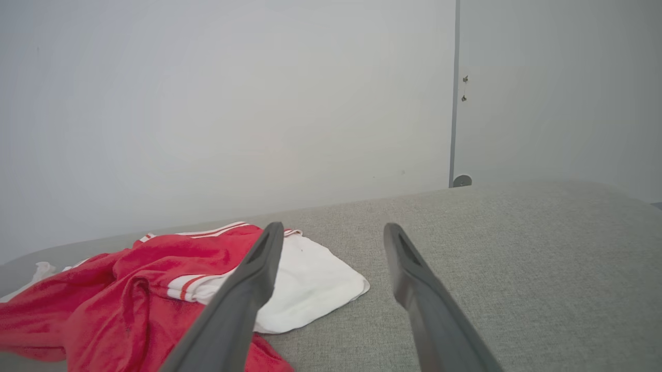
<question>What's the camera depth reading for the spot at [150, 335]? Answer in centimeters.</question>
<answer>17.2 cm</answer>
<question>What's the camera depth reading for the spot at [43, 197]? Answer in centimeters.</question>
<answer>60.3 cm</answer>
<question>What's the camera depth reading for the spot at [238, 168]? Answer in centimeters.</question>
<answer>55.6 cm</answer>
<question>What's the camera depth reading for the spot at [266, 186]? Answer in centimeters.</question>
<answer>57.3 cm</answer>
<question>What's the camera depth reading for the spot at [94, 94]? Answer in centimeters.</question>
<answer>49.3 cm</answer>
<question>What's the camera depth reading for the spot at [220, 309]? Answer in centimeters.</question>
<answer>6.9 cm</answer>
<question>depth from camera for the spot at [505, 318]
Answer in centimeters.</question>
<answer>18.3 cm</answer>
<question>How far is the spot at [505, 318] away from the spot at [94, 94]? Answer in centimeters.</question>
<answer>72.6 cm</answer>
